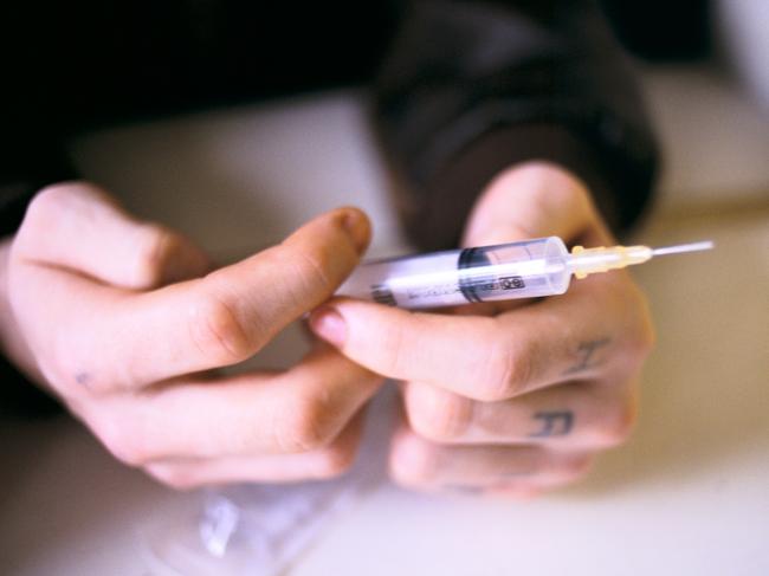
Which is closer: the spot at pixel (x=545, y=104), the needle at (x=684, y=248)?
needle at (x=684, y=248)
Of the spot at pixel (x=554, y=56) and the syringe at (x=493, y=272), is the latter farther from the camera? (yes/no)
No
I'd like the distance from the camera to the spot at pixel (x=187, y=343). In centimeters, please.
28.4
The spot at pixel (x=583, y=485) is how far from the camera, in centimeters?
32.8
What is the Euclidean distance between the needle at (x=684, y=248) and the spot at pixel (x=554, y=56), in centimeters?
12.1
